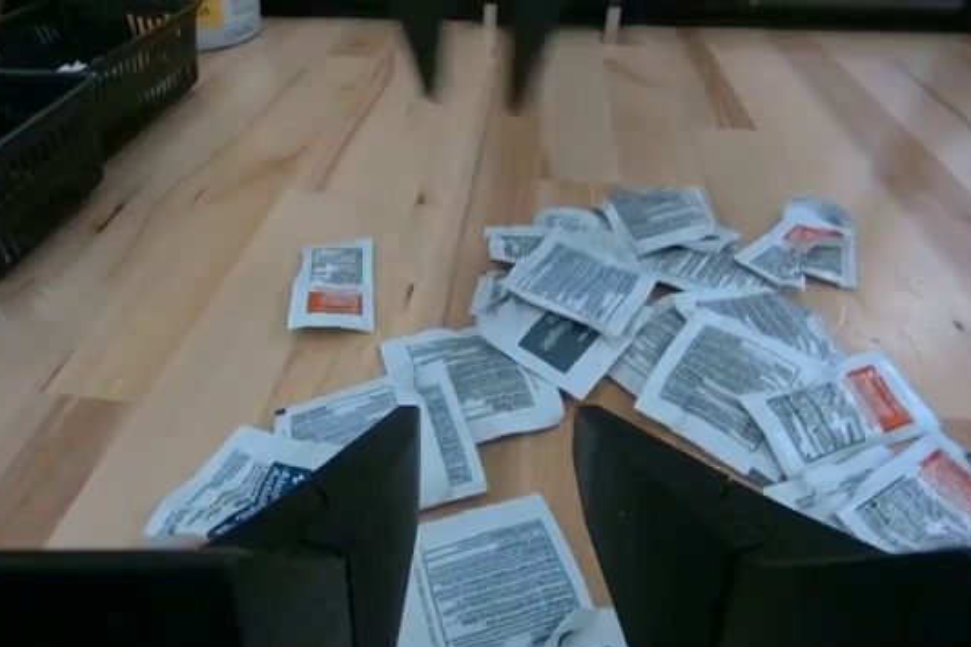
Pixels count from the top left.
### To move the basket at (2, 174) toward the middle of the image, do I slide it left or right?
A) left
B) right
B

### If you read the photo like a line of Hebrew text, does the white packet at (330, 303) come after or before the middle?
A) after
B) before
A

